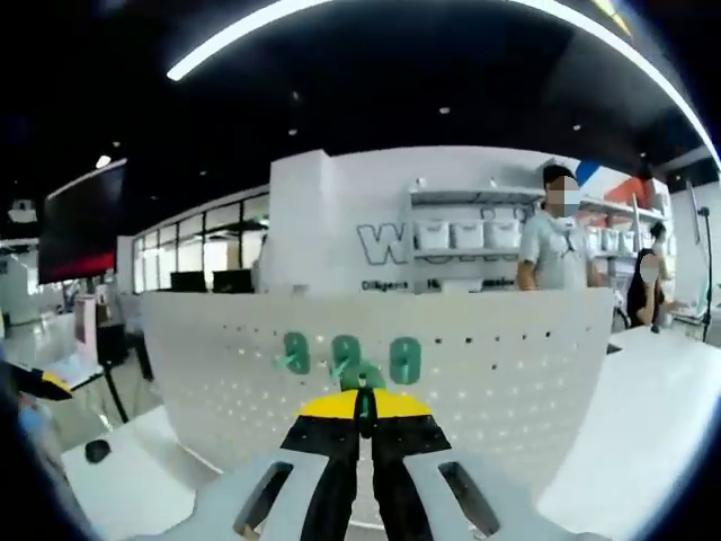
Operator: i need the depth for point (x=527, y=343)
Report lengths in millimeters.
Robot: 166 mm.
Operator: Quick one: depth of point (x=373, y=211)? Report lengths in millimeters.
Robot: 2705 mm.
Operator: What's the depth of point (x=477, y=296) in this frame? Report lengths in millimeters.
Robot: 177 mm.
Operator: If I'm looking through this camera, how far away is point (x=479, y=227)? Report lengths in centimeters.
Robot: 189.6 cm.
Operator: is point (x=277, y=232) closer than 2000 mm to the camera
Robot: No.
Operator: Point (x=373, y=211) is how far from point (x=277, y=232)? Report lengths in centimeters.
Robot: 116.9 cm.
